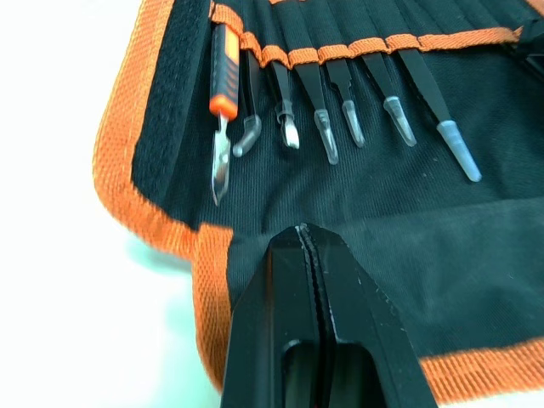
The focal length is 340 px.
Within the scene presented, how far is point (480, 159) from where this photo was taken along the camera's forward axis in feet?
0.390

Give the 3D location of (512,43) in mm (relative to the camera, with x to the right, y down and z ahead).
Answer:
(103, -68, 141)

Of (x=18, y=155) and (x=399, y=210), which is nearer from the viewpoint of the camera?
(x=399, y=210)

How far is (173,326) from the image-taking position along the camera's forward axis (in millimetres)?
98

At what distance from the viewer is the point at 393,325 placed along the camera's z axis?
0.060m

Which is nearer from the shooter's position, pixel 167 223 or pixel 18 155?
pixel 167 223

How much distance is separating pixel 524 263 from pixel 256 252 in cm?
7.9

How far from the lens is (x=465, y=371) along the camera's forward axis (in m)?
0.082

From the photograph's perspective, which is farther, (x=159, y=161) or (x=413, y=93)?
(x=413, y=93)

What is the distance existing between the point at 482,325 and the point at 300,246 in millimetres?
56

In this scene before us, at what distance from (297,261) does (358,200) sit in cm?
4.8

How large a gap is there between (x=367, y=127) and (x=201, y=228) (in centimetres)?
7.3

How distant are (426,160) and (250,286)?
0.085 m

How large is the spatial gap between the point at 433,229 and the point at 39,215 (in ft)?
0.467

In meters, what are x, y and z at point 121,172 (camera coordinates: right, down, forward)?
(-0.042, -0.009, 0.093)

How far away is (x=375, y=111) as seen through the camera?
13.0cm

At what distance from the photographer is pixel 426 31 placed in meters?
0.146

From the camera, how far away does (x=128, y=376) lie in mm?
94

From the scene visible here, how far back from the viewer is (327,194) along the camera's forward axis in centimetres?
11.4

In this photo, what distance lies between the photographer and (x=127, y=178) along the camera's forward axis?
9.3 cm

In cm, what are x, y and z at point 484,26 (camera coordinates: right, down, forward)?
(9.8, -8.1, 15.2)
